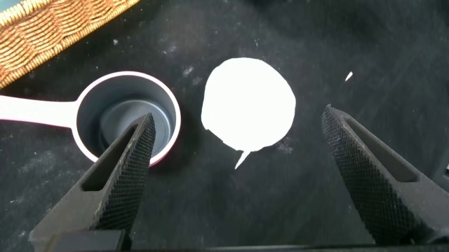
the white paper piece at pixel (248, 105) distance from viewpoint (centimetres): 24.4
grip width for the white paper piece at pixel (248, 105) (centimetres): 10.3
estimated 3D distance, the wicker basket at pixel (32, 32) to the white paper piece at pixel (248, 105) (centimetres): 21.2
